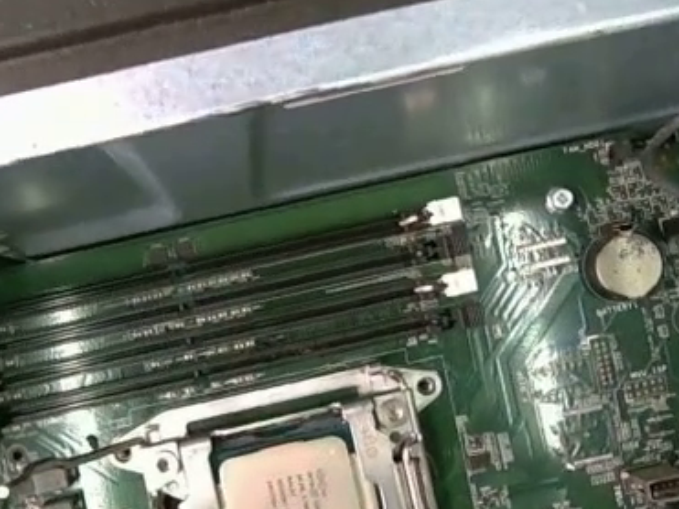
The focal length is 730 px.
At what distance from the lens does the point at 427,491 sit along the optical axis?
21.5 cm

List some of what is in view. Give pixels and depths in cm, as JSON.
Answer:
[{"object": "cpu cover", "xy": [405, 462], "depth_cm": 21.4}]

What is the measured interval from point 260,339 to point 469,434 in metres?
0.070

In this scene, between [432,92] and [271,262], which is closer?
[432,92]

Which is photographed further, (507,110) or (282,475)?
(282,475)

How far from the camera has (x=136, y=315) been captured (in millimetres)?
212

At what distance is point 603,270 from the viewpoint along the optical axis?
22.5cm

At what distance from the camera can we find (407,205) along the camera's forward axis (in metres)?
0.223

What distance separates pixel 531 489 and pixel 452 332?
2.13 inches

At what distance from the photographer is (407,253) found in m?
0.220

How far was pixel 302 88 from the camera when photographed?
73 millimetres

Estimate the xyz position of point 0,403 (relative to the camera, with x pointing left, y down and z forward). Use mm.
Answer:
(101, 44, 204)

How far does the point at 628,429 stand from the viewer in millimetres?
229

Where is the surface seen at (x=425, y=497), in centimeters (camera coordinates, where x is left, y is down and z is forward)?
(-2.5, 7.2, 21.4)

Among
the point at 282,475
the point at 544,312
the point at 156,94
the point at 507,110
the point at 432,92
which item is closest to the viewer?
the point at 156,94

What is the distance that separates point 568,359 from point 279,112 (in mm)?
146

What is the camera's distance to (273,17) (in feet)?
0.238

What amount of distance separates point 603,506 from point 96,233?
173 mm
